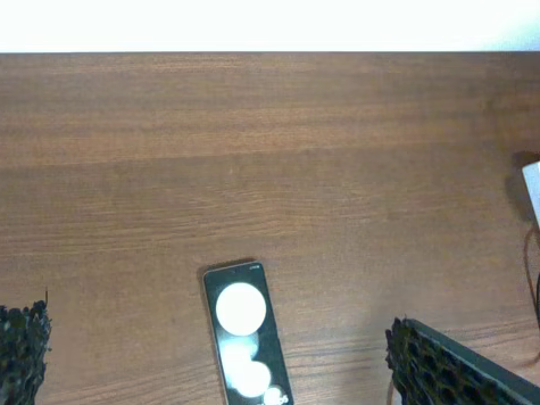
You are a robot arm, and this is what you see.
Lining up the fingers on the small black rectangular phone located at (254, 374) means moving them 3.1 centimeters to the right and 27.2 centimeters down.
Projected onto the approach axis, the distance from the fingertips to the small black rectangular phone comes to 21.0 centimeters.
